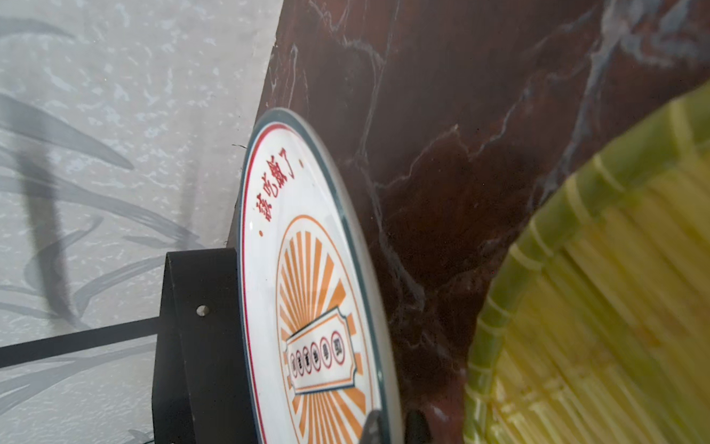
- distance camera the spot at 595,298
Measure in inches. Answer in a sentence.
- The spot at 595,298 sits 3.2 inches from the camera.
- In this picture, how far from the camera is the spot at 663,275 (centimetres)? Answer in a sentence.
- In this image, the depth of the spot at 663,275 is roughly 7.0 centimetres.
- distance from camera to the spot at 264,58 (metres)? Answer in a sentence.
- Relative to the camera, the spot at 264,58 sits at a depth of 0.331 metres.
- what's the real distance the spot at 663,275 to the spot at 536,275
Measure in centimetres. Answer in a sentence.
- The 3D distance between the spot at 663,275 and the spot at 536,275 comes to 2.7 centimetres.
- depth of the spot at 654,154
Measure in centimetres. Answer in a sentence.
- The spot at 654,154 lies at roughly 6.5 centimetres from the camera.
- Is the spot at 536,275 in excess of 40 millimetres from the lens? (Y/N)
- Y
